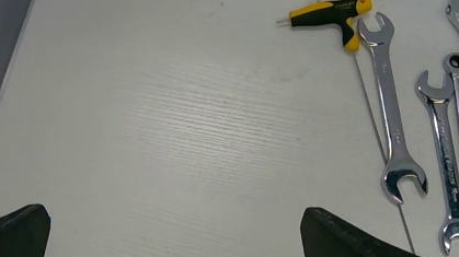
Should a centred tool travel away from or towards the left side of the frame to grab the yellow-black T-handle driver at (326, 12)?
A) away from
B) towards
A
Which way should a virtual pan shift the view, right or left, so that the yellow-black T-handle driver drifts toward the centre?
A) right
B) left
A
